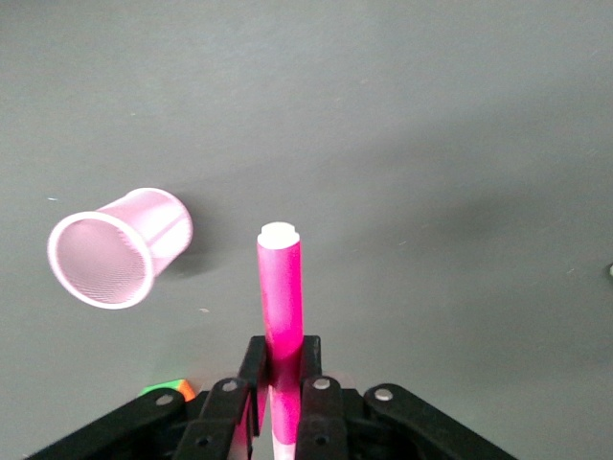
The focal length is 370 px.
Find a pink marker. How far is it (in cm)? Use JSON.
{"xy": [281, 287], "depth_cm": 13.5}
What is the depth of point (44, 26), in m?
0.337
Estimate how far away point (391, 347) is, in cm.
43.2
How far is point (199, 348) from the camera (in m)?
0.457
